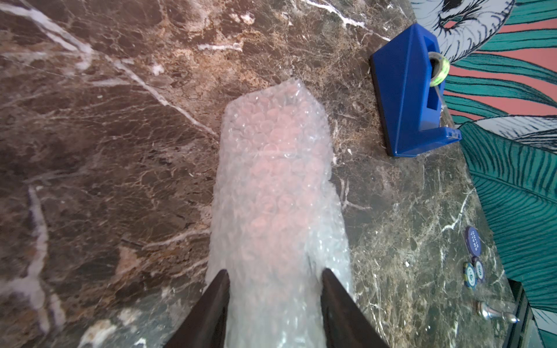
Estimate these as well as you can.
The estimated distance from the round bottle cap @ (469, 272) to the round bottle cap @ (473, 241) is 6.1 cm.
